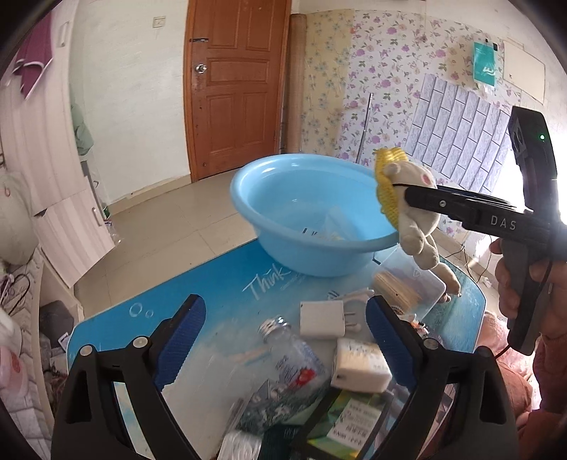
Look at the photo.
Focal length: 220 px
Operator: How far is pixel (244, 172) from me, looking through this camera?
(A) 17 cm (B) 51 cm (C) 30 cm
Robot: (C)
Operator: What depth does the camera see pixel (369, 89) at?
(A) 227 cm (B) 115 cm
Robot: (B)
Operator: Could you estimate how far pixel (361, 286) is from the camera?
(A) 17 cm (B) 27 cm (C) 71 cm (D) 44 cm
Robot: (B)
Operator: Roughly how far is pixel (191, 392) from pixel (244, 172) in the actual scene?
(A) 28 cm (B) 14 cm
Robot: (A)
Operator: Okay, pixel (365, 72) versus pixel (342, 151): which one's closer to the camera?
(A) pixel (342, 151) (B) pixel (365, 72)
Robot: (B)
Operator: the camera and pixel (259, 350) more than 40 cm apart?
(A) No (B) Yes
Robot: (A)
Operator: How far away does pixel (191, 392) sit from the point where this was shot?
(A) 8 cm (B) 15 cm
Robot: (B)
